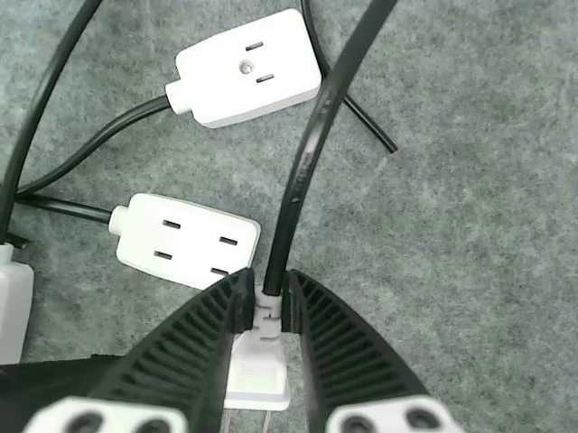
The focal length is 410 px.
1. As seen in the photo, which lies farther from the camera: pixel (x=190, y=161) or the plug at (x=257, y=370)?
Pixel (x=190, y=161) is deeper.
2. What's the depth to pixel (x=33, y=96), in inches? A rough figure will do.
The depth is 6 inches.
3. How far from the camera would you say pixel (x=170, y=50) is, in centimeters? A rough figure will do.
It's 17 centimeters away.
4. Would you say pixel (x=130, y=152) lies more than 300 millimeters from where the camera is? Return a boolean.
false
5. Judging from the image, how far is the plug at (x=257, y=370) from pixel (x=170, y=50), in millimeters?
It comes to 130 millimeters.
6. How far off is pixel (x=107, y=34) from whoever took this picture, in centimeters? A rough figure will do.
Depth: 17 centimeters.
